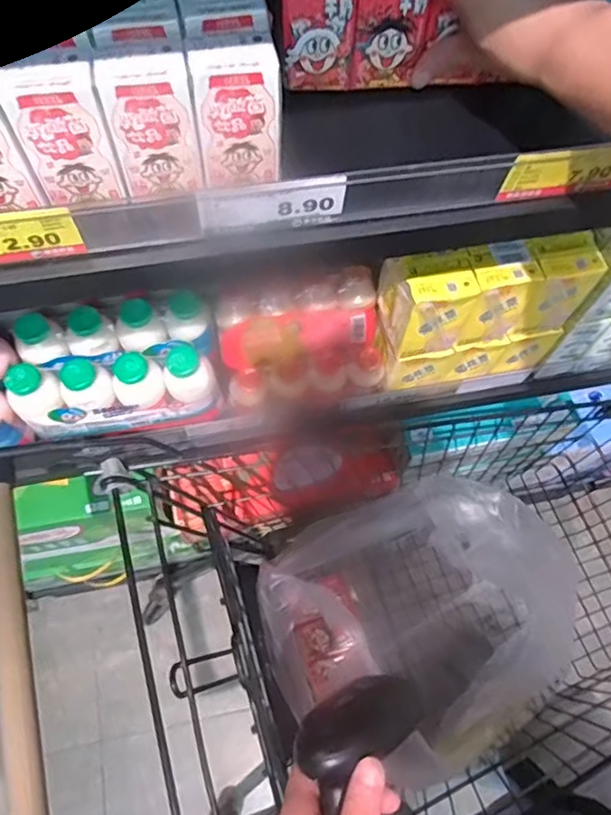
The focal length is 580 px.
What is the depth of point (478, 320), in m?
0.581
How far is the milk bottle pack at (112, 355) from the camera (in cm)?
62.6
